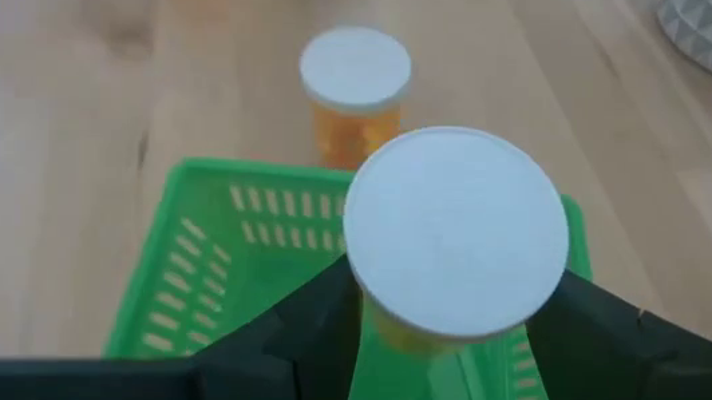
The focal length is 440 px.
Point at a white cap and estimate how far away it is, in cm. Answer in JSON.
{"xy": [458, 234], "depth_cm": 8.5}
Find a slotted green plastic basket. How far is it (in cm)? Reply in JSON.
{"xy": [246, 237], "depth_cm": 18.9}
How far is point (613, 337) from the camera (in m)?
0.067
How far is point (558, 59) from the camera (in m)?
0.282
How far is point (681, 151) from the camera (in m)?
0.253
